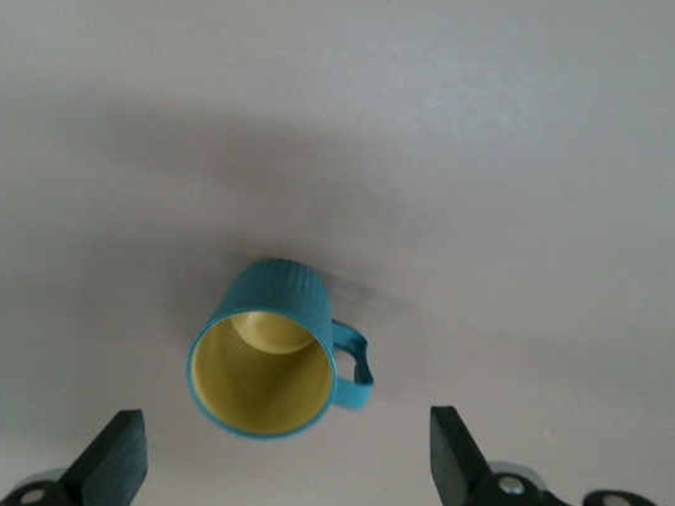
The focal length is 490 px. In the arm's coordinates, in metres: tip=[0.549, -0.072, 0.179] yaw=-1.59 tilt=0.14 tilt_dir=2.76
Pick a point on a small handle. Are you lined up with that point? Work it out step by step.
Small handle: pixel (351, 393)
Where the gripper would land: (307, 305)
Error right in the image ~ 0.024 m
Error up in the image ~ -0.056 m
Image right, in the arm's axes = (cos(yaw), sin(yaw)) = (cos(-1.59), sin(-1.59)) = (-0.019, -1.000)
Image up, in the arm's axes = (-sin(yaw), cos(yaw)) = (1.000, -0.019)
Move = error right * image right + error up * image up = 0.024 * (-0.019, -1.000) + (-0.056) * (1.000, -0.019) = (-0.056, -0.023) m
New position = tip + move = (0.549, -0.072) + (-0.056, -0.023) = (0.493, -0.095) m
Distance to move = sqrt((-0.056)**2 + (-0.023)**2) = 0.061 m
Lined up (within 0.02 m)? 0.061 >= 0.02, so no
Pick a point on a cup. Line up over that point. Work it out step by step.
Cup: pixel (264, 381)
Where the gripper would land: (307, 305)
Error right in the image ~ -0.032 m
Error up in the image ~ -0.072 m
Image right, in the arm's axes = (cos(yaw), sin(yaw)) = (cos(-1.59), sin(-1.59)) = (-0.019, -1.000)
Image up, in the arm's axes = (-sin(yaw), cos(yaw)) = (1.000, -0.019)
Move = error right * image right + error up * image up = -0.032 * (-0.019, -1.000) + (-0.072) * (1.000, -0.019) = (-0.071, 0.033) m
New position = tip + move = (0.549, -0.072) + (-0.071, 0.033) = (0.478, -0.039) m
Distance to move = sqrt((-0.071)**2 + 0.033**2) = 0.078 m
Already lined up (within 0.02 m)? 0.078 >= 0.02, so no
